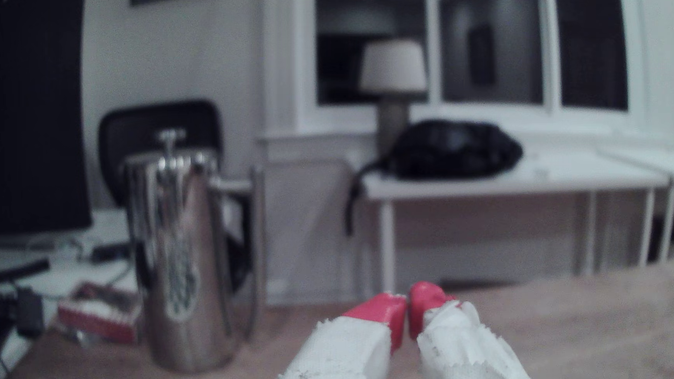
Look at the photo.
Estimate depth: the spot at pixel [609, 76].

Roughly 59.3 in.

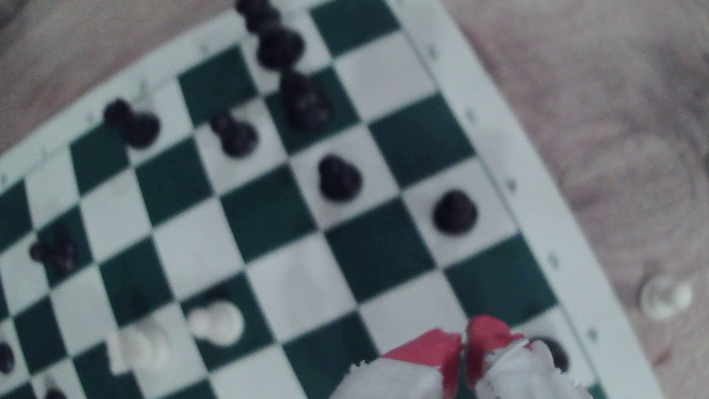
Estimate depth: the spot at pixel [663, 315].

Roughly 8.2 in.

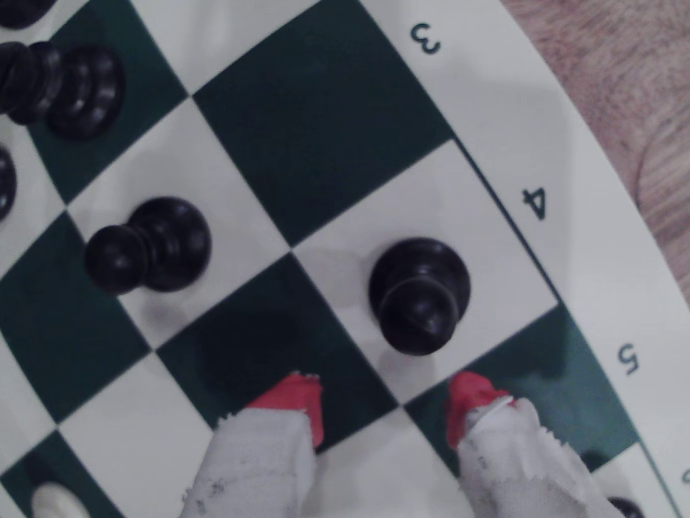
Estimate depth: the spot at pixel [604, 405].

Roughly 4.4 in.

